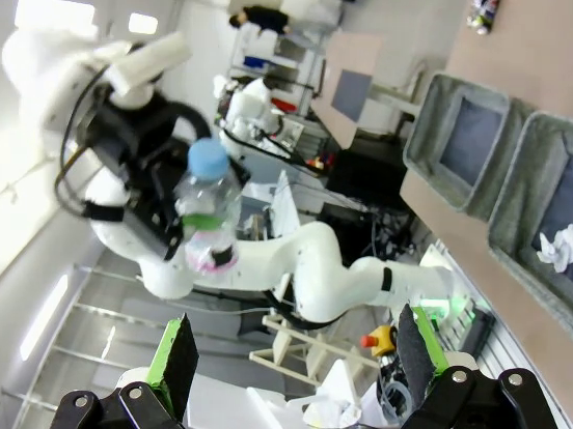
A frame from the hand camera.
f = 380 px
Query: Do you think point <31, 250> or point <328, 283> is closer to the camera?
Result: point <328, 283>
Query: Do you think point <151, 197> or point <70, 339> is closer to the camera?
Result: point <151, 197>
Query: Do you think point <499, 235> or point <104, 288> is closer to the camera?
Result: point <499, 235>
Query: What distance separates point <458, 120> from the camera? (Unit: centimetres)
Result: 76.4 centimetres
